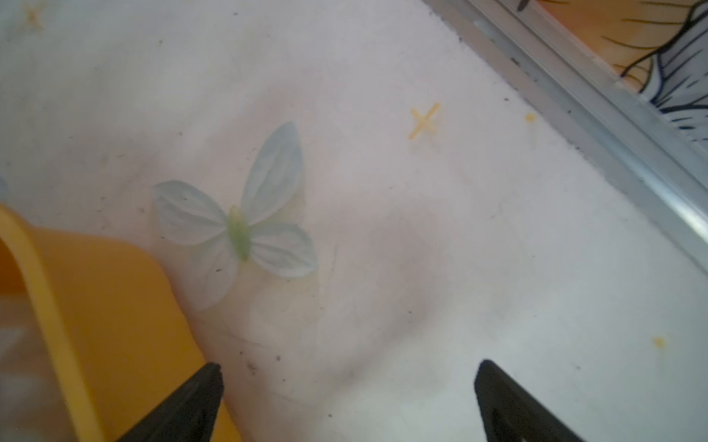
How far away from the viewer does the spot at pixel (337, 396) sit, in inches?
5.4 in
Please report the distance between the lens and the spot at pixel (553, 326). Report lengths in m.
0.129 m
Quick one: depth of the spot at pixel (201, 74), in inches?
6.9 in
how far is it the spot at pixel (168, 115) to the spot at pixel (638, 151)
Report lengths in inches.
11.1 in
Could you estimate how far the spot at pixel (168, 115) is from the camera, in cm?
17.5 cm
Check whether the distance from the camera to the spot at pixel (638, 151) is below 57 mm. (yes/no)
no
